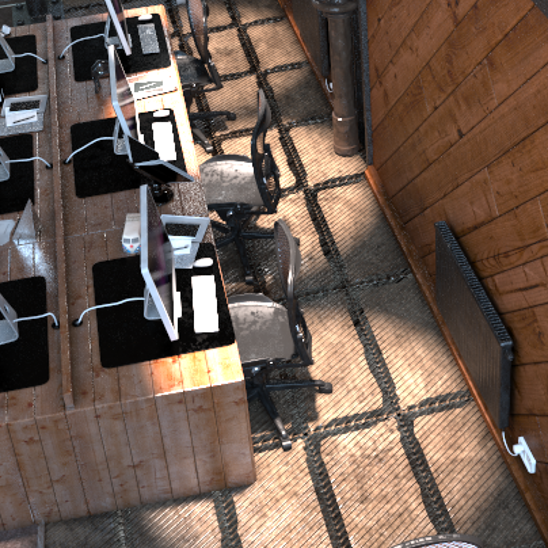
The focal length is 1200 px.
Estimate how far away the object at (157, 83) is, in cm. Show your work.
Opposite edges: (128, 86), (178, 75)
Real size ≈ 34.9 cm
Apparent size = √((178 - 128)² + (86 - 75)²) = 51 px
Depth = focal length · real size / apparent size = 1200 · 34.9 / 51 = 821.2 cm
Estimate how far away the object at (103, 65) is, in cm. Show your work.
Opposite edges: (105, 42), (114, 85)
Real size ≈ 29.7 cm
Apparent size = √((114 - 105)² + (85 - 42)²) = 44 px
Depth = focal length · real size / apparent size = 1200 · 29.7 / 44 = 810.0 cm
